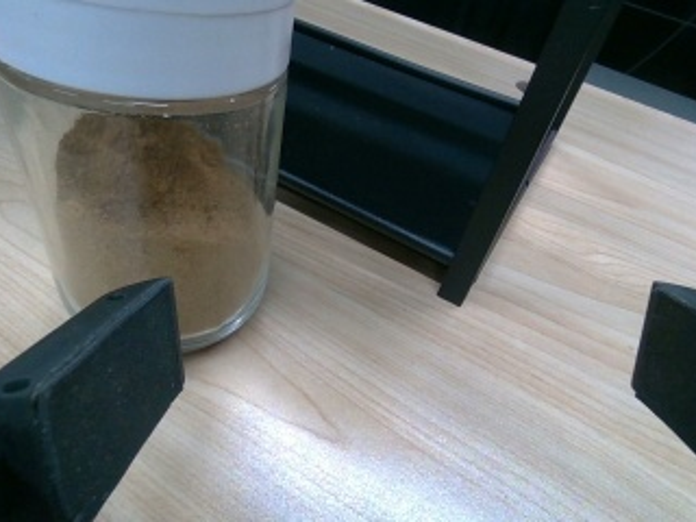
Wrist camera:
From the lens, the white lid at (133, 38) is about 5.3cm away.
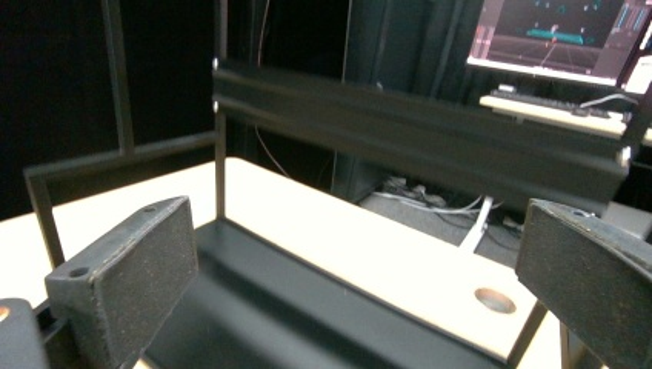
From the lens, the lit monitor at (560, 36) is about 140.3cm away.
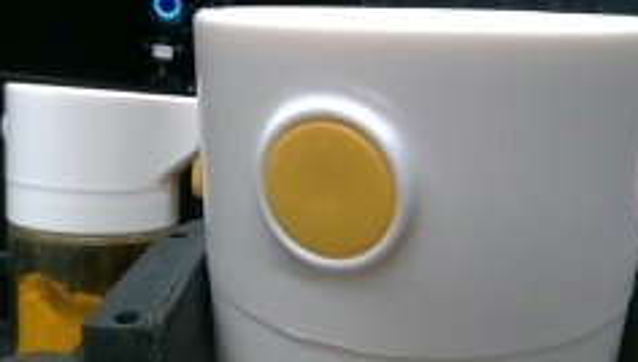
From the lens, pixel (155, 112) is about 18.1cm away.
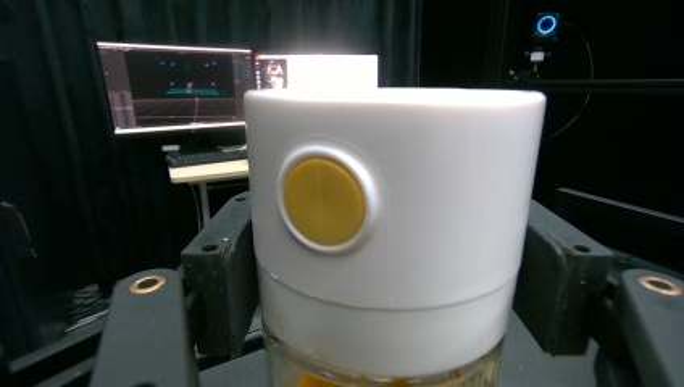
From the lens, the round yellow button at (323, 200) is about 5.9cm away.
